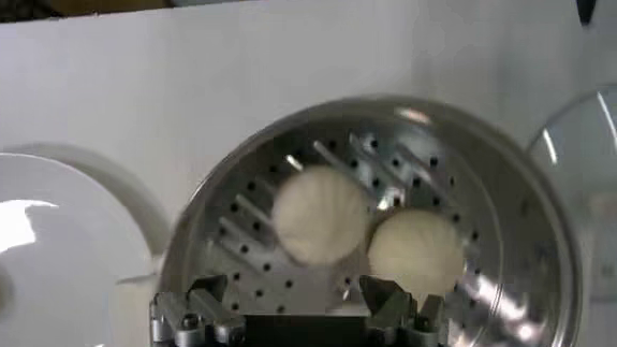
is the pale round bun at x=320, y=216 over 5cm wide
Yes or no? yes
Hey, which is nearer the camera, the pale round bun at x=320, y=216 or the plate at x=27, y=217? the pale round bun
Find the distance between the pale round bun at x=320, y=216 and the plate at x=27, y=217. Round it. 38cm
